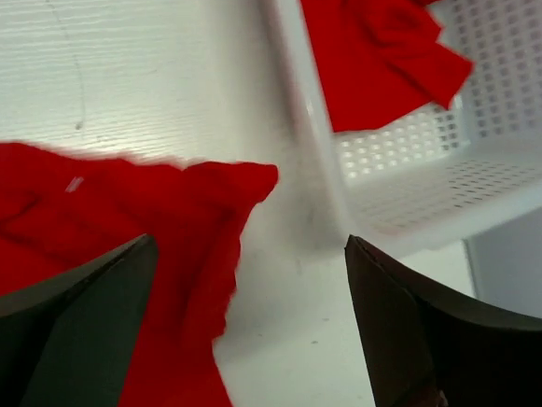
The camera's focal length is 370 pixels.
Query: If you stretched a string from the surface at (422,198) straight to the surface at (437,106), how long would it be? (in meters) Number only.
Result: 0.130
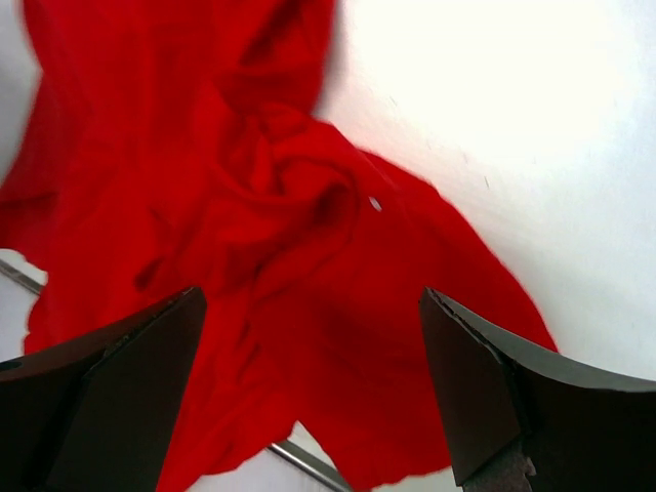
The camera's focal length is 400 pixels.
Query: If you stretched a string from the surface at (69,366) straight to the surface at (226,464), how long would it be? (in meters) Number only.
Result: 0.242
